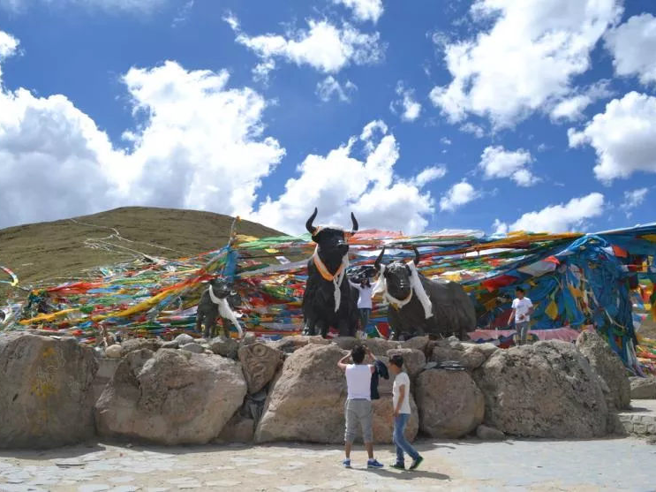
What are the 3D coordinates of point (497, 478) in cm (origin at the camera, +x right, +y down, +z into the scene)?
(160, 219, 567)

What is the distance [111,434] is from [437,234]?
10016 millimetres

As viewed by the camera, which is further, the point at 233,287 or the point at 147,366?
the point at 233,287

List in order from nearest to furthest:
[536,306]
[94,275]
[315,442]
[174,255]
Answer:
[315,442]
[536,306]
[94,275]
[174,255]

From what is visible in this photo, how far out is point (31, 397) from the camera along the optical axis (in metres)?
7.36

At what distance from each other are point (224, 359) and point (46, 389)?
91.1 inches

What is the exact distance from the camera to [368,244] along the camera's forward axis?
15.5 metres

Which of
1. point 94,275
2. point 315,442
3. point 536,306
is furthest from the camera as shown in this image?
point 94,275

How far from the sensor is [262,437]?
7.77 metres

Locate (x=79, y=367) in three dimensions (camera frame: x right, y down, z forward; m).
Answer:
(-3.34, 1.63, 7.95)

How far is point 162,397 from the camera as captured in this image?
782cm

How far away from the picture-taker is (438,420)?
8101mm

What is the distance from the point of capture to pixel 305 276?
16.1 metres

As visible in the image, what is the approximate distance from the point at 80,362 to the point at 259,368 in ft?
7.92

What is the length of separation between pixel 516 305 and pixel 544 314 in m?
3.73

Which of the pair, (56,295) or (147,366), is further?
(56,295)

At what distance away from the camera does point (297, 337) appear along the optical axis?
8.92 metres

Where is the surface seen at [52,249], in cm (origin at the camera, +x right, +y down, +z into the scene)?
(-1922, 25, 4120)

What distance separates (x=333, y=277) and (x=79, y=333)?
8.16 metres

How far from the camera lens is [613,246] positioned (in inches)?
569

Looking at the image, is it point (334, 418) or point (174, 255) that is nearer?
point (334, 418)

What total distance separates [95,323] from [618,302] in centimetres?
1270

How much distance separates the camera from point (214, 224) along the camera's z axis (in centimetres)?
6120
